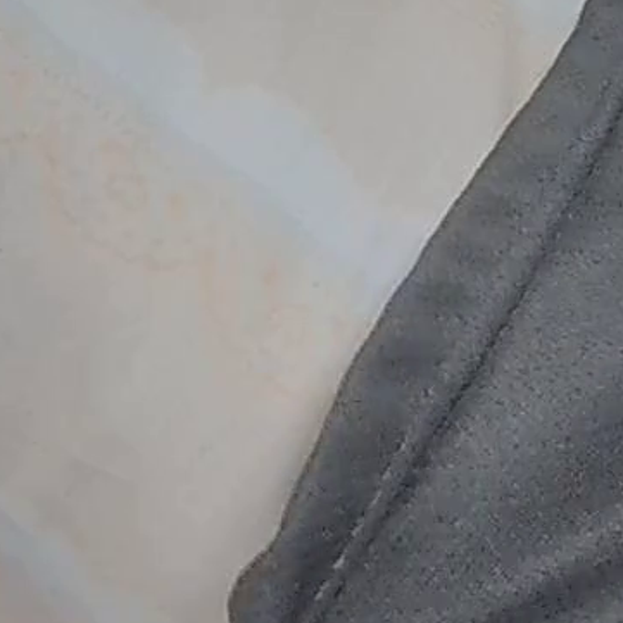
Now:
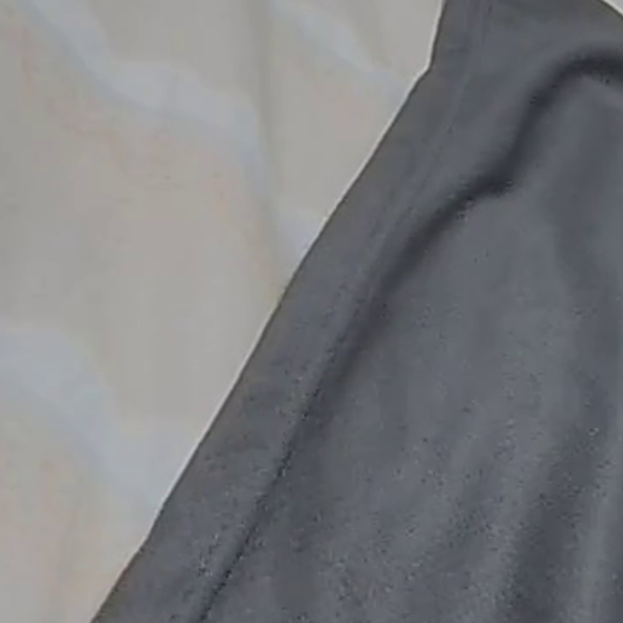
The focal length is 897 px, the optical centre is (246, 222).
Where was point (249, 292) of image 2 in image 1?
out of view
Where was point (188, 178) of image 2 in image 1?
out of view
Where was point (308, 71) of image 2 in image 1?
out of view
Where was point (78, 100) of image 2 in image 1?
out of view
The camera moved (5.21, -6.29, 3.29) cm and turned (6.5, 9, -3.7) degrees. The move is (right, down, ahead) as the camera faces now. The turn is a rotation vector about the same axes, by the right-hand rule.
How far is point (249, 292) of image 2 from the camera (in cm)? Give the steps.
Same point in image 1: out of view, so can't triangulate
Depth by eye ~ 18.4 cm
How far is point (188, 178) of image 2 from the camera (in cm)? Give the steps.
Same point in image 1: out of view, so can't triangulate
Depth by eye ~ 19.6 cm
